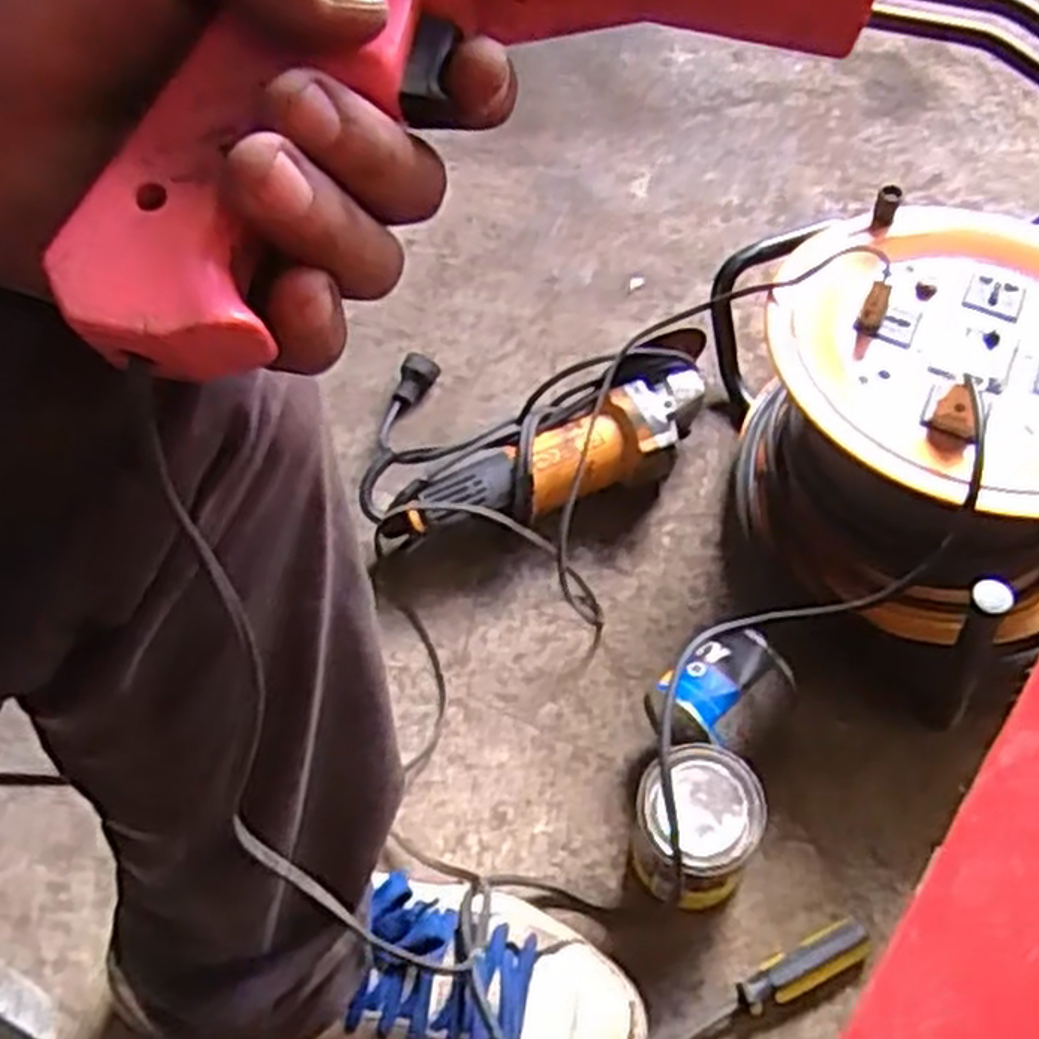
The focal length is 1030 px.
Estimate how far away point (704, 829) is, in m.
0.578
